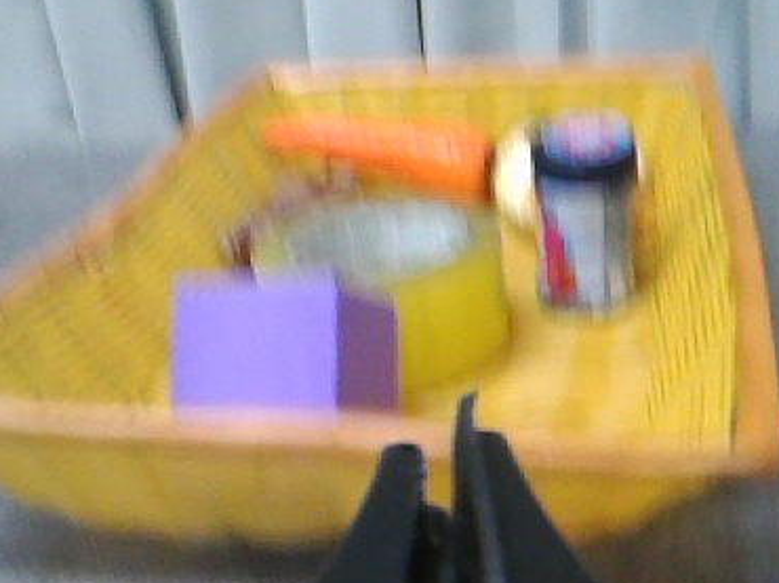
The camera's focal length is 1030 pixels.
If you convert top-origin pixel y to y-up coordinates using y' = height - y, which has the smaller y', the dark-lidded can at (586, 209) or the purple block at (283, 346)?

the purple block

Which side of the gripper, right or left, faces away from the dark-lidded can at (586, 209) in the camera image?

left

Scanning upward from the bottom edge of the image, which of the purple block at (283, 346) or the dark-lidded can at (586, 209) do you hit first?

the purple block

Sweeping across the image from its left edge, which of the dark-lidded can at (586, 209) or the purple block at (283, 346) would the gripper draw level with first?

the purple block

